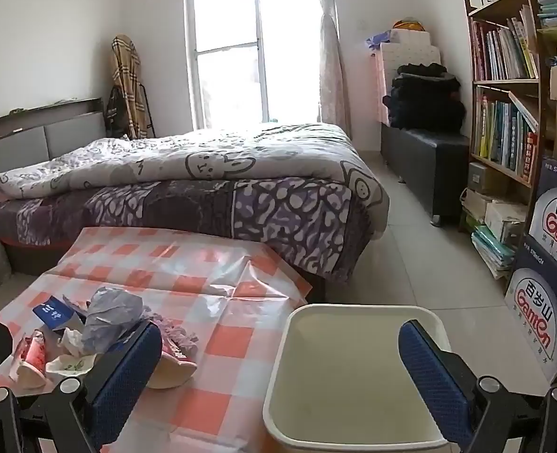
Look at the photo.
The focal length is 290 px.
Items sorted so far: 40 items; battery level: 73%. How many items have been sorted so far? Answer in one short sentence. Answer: So far, 40 items have been sorted.
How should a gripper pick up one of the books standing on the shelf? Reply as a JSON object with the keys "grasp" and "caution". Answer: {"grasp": "pinch the spine from both sides", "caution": "pull it out slowly so the neighbouring books don't fall"}
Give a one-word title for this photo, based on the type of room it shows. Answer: Bedroom
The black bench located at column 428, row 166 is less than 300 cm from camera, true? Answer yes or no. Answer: yes
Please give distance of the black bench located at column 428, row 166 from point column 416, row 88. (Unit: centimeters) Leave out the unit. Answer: 68.1
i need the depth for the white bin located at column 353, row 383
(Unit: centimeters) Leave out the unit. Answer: 45.7
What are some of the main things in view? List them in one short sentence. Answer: There is a bed, a window with a curtain, a bookshelf, an empty cream tub and a checked cloth with some items on it.
